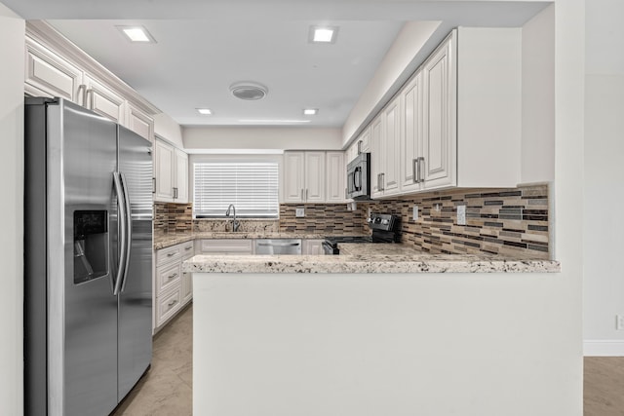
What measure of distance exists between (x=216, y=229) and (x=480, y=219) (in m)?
4.06

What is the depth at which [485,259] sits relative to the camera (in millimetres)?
1325

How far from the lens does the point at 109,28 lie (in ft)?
6.84

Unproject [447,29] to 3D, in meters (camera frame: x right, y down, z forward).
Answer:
(0.64, -0.84, 1.53)

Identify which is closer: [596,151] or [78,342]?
[78,342]

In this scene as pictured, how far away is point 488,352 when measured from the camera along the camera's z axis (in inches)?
50.6

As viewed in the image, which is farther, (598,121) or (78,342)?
(598,121)

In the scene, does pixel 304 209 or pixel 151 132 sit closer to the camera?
pixel 151 132

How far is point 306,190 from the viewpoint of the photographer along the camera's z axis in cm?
474

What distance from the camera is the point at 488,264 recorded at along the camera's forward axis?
4.19 ft

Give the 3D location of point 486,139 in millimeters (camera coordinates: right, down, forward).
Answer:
(810, -318, 1506)

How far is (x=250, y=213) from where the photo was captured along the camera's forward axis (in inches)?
202

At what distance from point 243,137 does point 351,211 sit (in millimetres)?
1957

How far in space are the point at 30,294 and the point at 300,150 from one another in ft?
11.9

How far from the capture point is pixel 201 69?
8.86 feet

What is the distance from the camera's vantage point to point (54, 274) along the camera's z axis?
1.51 metres

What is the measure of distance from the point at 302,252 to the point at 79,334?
3.01 m

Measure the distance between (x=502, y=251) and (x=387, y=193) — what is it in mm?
1094

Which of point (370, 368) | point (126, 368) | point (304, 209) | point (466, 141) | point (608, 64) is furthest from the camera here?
point (304, 209)

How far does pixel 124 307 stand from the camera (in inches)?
80.2

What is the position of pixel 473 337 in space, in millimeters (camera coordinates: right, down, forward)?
(642, 516, 1286)

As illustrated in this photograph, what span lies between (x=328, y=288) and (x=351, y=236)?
293 cm

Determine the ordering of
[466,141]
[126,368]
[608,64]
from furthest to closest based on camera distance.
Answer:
1. [608,64]
2. [126,368]
3. [466,141]
